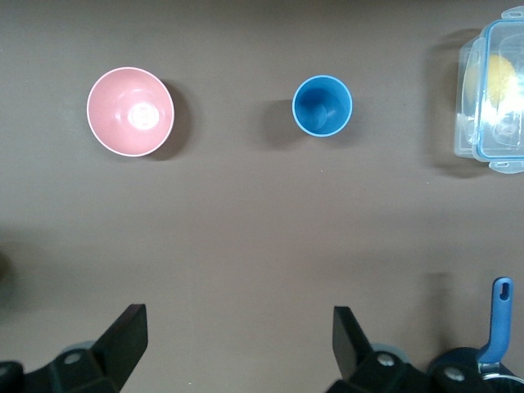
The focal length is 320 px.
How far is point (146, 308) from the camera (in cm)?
58.3
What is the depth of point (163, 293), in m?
0.580
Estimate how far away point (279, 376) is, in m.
0.603
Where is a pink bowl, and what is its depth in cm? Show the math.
Pixel: (129, 104)
Edges: (130, 67), (130, 155)
Size in the image = 155 - 67 = 88 px
Actual size ≈ 13.6 cm
Distance from the camera = focal length * actual size / size in the image = 320 * 13.6 / 88 = 49.5 cm
